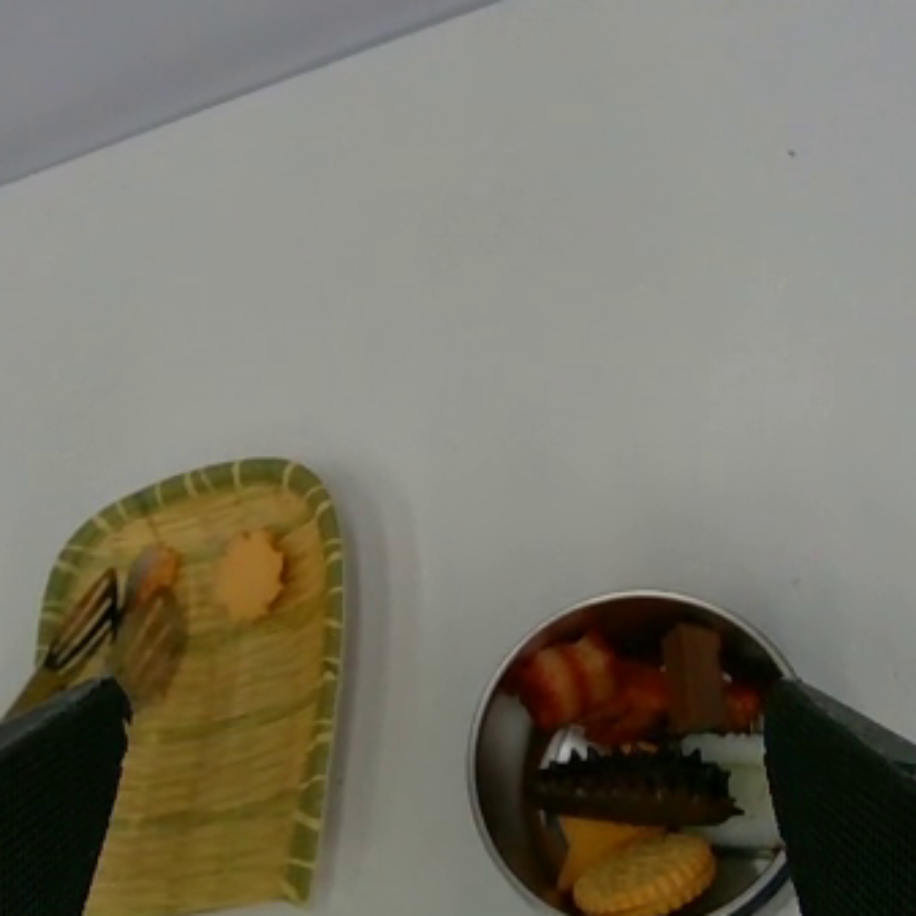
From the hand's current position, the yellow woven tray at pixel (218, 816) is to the left.
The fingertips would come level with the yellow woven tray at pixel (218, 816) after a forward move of 13 centimetres.
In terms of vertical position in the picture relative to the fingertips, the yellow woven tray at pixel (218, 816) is further down.
